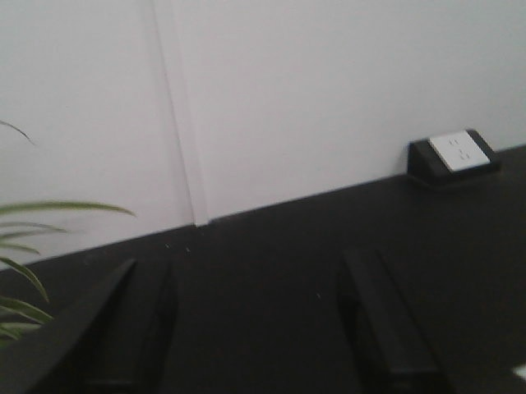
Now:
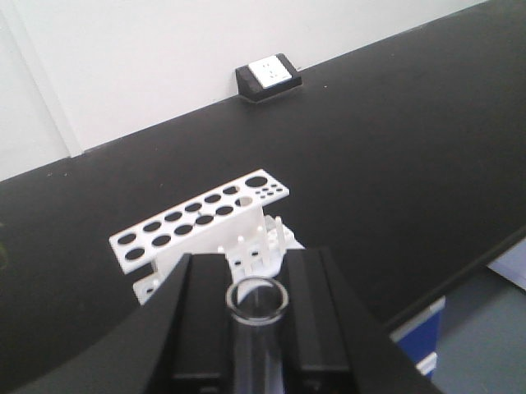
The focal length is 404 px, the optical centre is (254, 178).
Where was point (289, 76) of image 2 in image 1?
[487, 160]
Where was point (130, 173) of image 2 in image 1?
[270, 267]
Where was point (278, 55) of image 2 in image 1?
[469, 131]
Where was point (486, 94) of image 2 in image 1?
out of view
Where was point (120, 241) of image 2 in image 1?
out of view
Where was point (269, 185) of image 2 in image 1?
out of view
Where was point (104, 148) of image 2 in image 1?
[236, 220]
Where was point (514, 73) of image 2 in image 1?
out of view
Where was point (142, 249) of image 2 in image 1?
out of view
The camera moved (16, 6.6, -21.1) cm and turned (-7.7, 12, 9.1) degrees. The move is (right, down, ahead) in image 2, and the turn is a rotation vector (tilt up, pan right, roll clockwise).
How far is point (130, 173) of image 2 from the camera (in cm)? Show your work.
In image 1: (270, 267)
Lens distortion: small
Without the rotation = (270, 267) rotated by (7.7, -12, -9.1) degrees = (195, 215)
Parallax in x = 195 - 130 = 65 px
Pixels from centre = 195 - 254 = -59 px
Depth = (focal length * move right - pixels from centre * move ahead) / parallax = (404 * 16 - (-59) * (-21.1)) / 65 = (6464 - 1244.9) / 65 = 5219.1 / 65 = 80.3 cm
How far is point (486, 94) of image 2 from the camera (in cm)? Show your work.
In image 1: out of view, so can't triangulate
Depth by eye: about 84.4 cm
